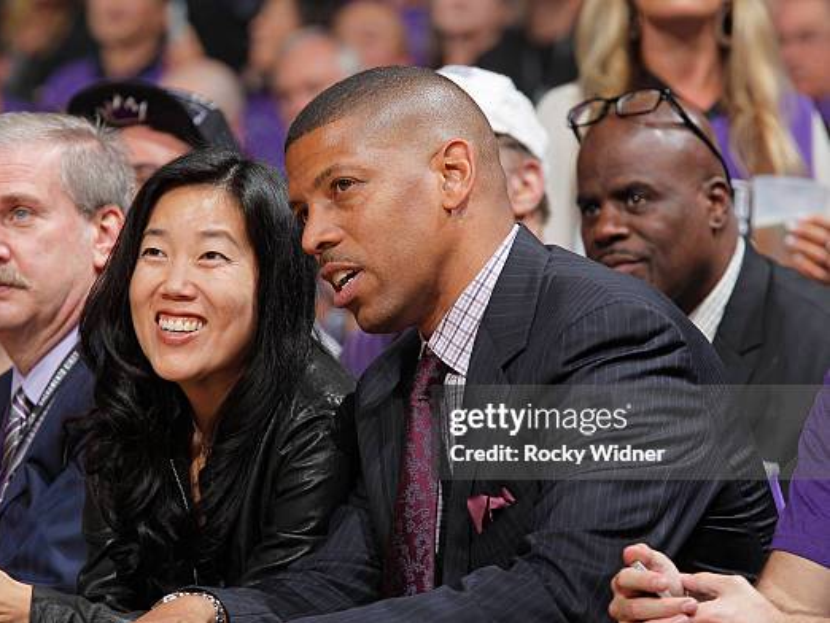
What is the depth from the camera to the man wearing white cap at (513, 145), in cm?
654.7
